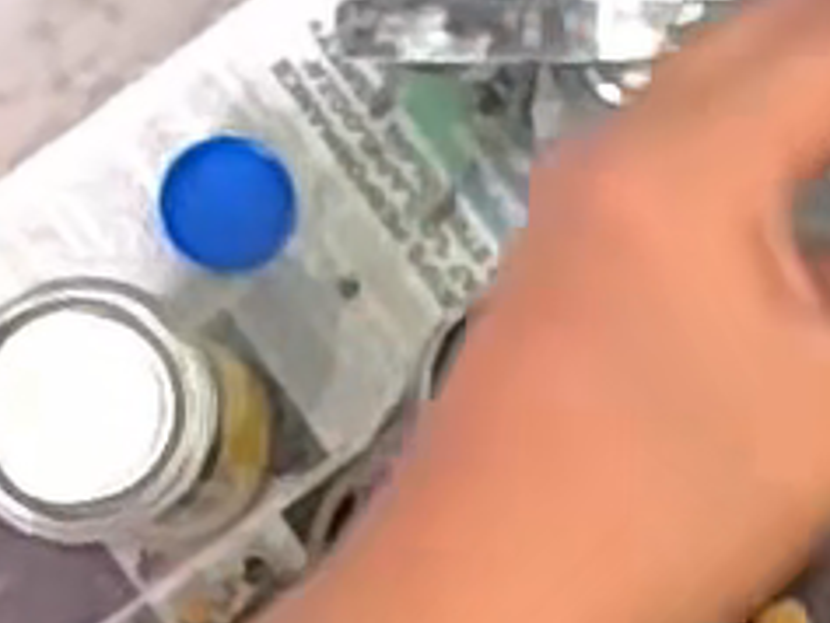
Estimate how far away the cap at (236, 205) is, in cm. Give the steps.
Opposite edges: (227, 134), (227, 277)
Actual size ~ 4.7 cm
Size in pixels = 277 - 134 = 143 px
Focal length ~ 2270 px
Depth = focal length * actual size / size in pixels = 2270 * 4.7 / 143 = 74.6 cm
